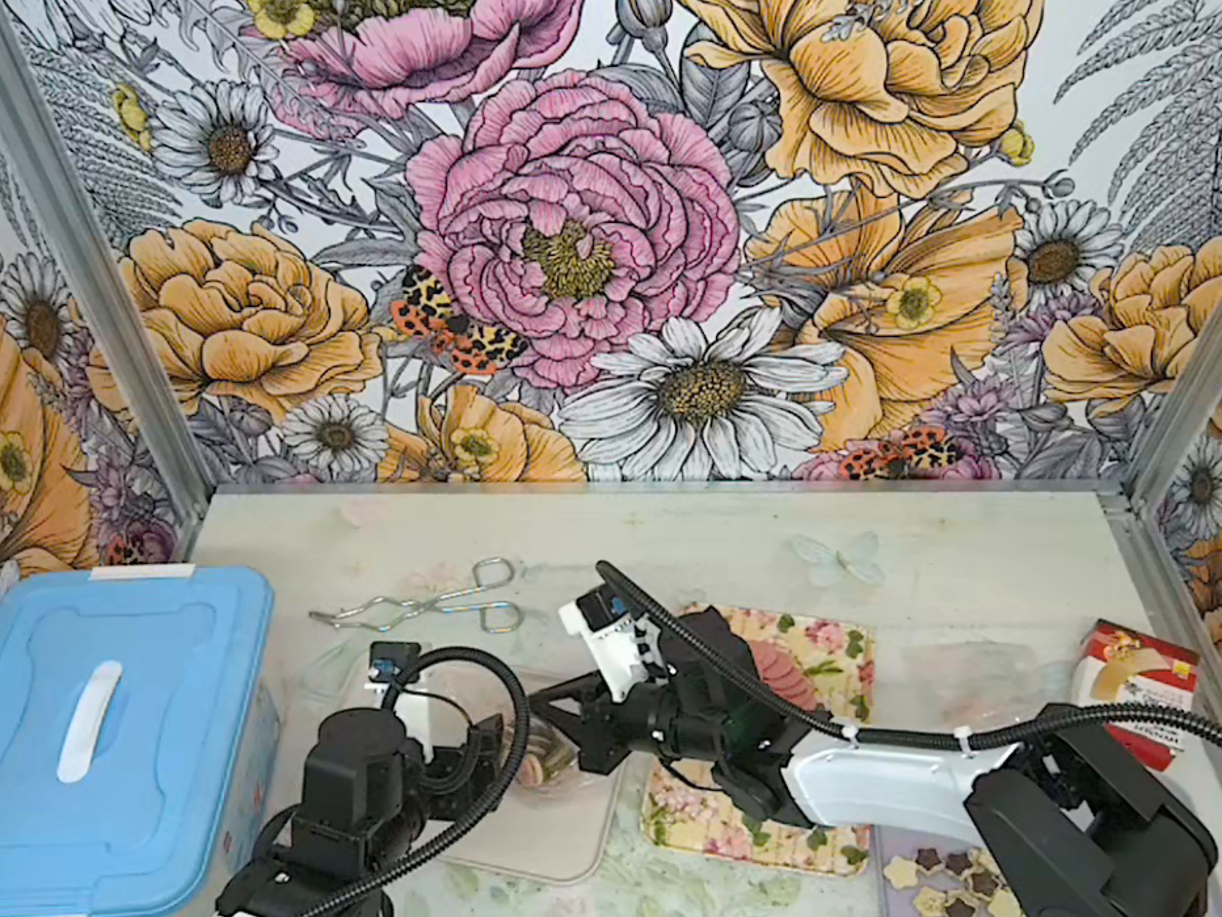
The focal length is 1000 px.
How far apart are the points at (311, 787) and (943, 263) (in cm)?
81.6
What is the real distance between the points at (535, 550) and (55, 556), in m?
0.497
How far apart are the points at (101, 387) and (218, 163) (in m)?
0.280
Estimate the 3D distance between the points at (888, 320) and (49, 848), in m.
0.940
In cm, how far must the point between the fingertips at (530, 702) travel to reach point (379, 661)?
19.1
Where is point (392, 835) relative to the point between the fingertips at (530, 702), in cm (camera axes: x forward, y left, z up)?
-19.0, 7.6, -6.9
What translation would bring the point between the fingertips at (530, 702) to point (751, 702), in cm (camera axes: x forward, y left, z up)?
-13.4, -18.0, 1.7
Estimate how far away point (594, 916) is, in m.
0.896
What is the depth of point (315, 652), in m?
1.087
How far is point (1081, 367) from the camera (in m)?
1.155
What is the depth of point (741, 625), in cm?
110.4
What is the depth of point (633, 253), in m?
1.041
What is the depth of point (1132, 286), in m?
1.066
